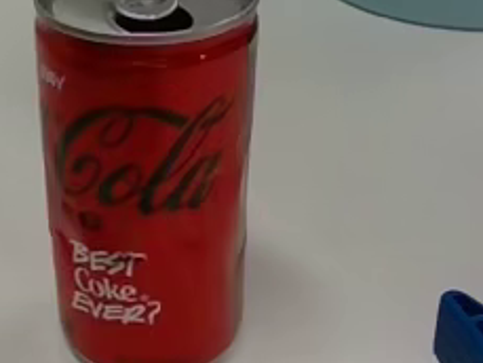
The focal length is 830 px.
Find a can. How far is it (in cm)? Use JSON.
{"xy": [144, 96], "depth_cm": 17.4}
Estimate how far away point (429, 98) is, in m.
0.352
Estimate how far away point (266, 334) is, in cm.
23.3
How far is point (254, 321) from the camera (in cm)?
23.8
